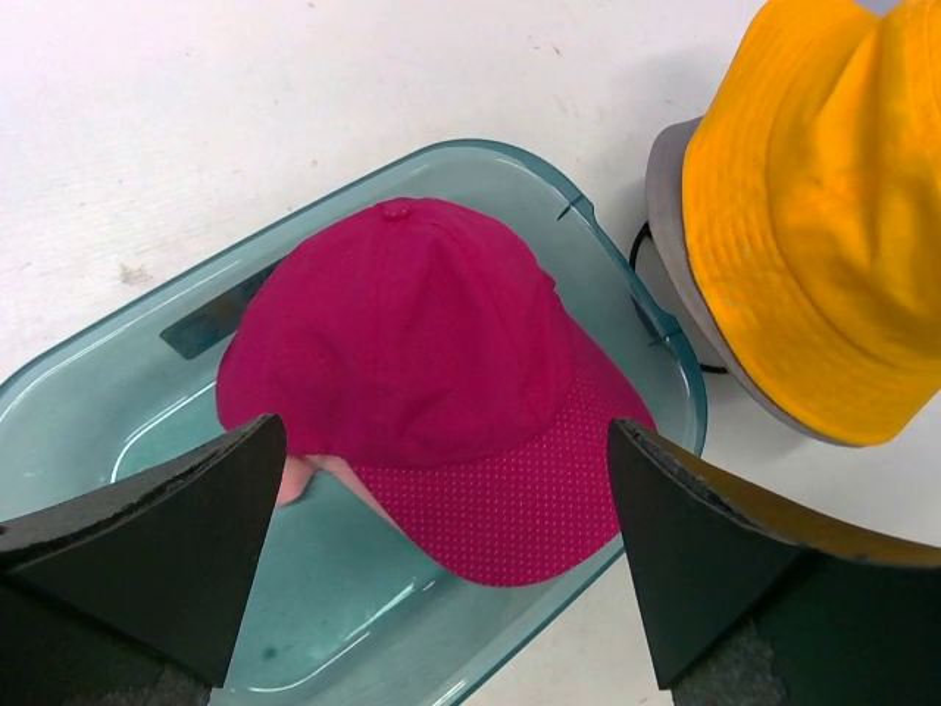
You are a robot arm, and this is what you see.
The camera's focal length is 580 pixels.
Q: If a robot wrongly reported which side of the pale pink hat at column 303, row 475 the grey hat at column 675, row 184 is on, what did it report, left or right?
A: left
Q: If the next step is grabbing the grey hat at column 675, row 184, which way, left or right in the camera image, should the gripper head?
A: right
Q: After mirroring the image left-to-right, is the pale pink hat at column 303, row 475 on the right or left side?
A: right
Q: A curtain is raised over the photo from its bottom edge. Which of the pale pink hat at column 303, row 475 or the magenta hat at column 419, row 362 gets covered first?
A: the pale pink hat
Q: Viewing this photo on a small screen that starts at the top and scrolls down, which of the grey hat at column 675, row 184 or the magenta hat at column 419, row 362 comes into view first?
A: the grey hat
